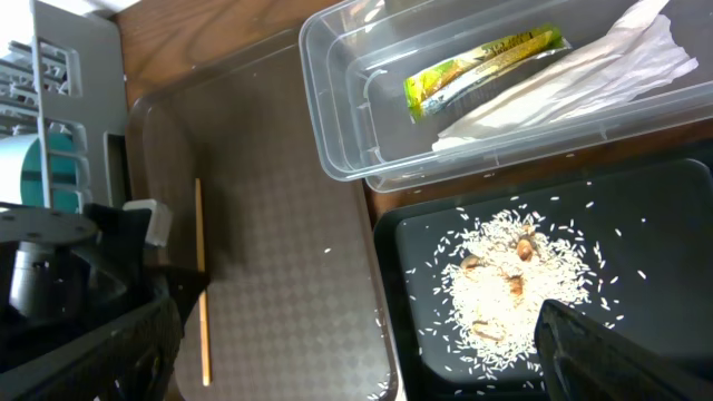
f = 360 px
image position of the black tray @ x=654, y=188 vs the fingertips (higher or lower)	higher
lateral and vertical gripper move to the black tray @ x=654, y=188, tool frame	right: 23.2 centimeters, then down: 3.7 centimeters
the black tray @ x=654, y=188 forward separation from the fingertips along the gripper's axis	18.6 centimeters
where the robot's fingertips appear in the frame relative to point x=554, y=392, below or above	above
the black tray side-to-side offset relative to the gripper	right: 23.2 centimeters
